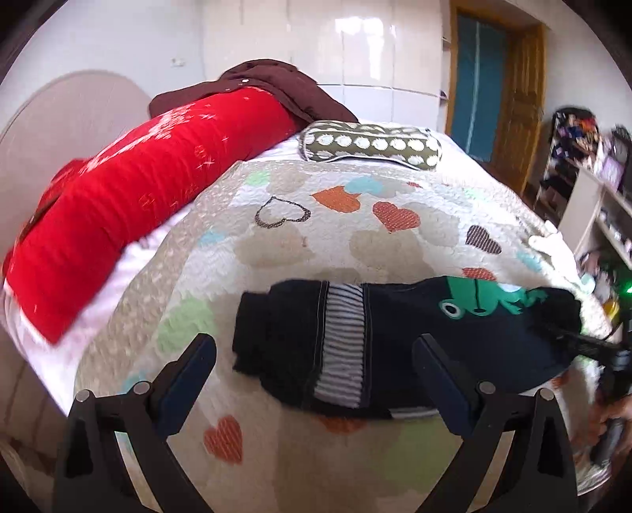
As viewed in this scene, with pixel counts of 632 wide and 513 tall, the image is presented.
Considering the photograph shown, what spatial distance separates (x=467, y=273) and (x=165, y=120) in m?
0.709

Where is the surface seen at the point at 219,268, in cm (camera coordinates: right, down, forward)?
(-13.1, 0.4, 32.2)

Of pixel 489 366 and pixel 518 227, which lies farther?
pixel 518 227

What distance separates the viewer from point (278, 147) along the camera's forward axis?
0.780m

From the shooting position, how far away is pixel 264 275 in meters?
0.312

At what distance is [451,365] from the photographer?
0.076 meters

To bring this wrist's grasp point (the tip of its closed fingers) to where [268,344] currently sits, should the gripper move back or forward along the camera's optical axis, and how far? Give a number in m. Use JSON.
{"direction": "forward", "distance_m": 0.081}

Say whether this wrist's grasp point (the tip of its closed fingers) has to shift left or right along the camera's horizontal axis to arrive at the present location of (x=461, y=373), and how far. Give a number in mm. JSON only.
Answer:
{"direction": "right", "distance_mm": 54}

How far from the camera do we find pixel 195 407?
182 mm

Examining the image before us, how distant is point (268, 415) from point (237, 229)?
29.9 centimetres

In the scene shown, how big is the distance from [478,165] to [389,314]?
85.5 centimetres

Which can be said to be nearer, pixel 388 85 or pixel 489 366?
pixel 489 366

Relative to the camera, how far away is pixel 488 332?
217mm

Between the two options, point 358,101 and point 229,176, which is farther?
point 358,101

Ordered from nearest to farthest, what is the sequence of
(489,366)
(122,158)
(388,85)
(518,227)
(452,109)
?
1. (489,366)
2. (122,158)
3. (518,227)
4. (388,85)
5. (452,109)

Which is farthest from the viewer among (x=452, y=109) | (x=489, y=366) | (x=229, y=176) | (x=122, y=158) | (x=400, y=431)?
(x=452, y=109)

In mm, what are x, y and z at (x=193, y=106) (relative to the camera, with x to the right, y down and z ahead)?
(-318, -422, 483)

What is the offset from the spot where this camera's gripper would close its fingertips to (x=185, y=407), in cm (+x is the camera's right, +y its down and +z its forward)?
(-4.8, 1.8, -6.1)

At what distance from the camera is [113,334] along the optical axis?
22.6 centimetres

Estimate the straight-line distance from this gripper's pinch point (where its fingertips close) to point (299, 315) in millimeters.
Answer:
101

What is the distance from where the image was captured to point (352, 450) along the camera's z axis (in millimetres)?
157

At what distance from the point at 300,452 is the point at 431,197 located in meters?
0.489

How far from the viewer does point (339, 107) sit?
77.1 cm

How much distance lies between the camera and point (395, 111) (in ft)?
5.363

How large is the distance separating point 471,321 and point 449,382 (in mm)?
207

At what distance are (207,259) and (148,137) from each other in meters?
0.337

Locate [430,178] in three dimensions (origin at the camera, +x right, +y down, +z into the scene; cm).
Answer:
(29.6, -22.1, 54.3)
